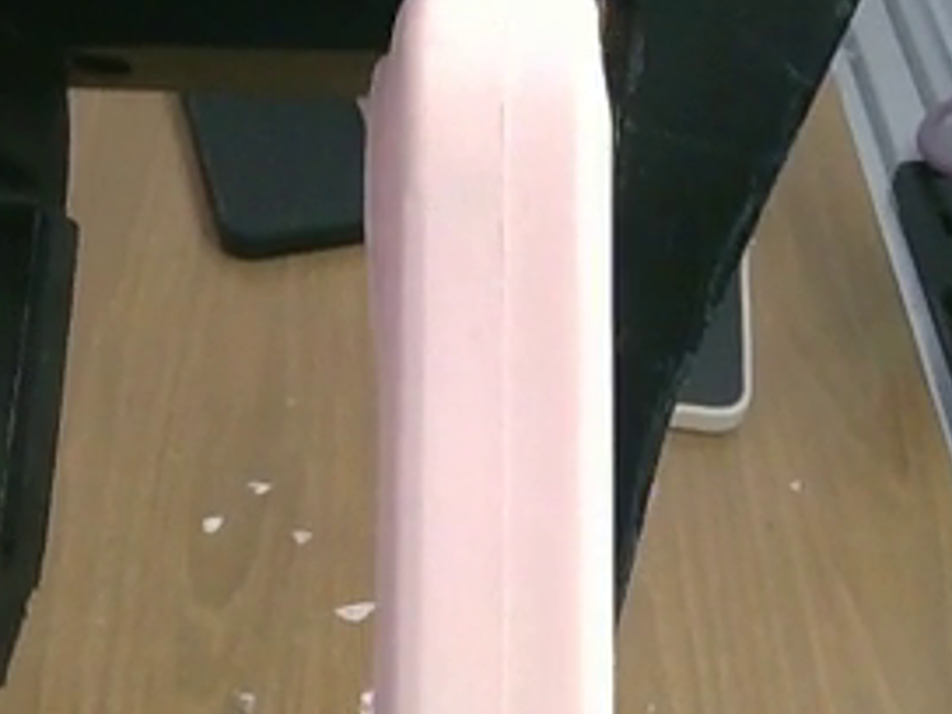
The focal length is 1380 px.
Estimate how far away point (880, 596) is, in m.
0.47
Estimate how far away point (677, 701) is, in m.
0.44
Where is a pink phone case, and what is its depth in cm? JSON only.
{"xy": [491, 110], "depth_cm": 7.4}
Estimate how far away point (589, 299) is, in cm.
7.5
